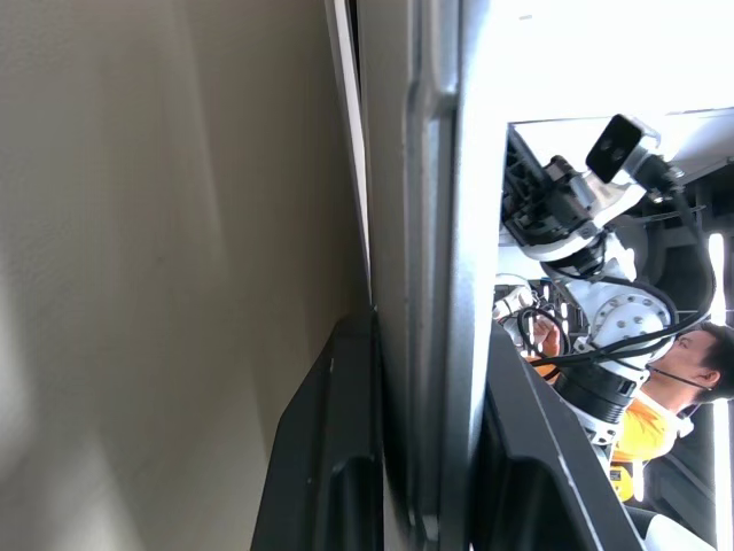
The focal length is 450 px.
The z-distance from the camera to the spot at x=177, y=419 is 88 millimetres.
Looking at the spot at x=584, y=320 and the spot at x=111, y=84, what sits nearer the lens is the spot at x=111, y=84.
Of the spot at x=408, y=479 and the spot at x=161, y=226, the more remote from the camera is the spot at x=161, y=226.
